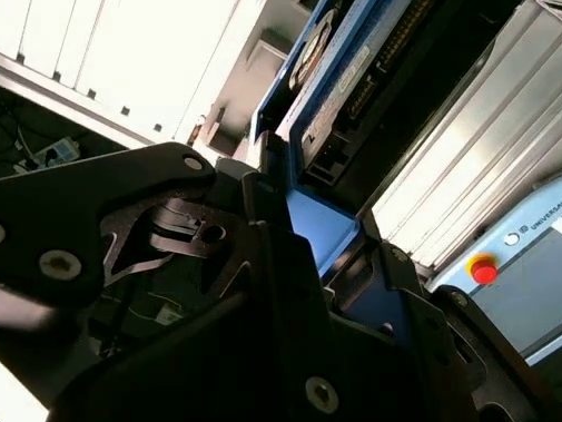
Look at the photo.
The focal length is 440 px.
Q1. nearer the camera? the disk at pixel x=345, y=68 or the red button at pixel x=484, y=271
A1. The disk.

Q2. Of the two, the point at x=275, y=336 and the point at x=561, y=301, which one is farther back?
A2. The point at x=561, y=301.

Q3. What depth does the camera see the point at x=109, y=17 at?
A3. 43.8 cm.

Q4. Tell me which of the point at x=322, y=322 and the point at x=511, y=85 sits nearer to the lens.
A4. The point at x=322, y=322.

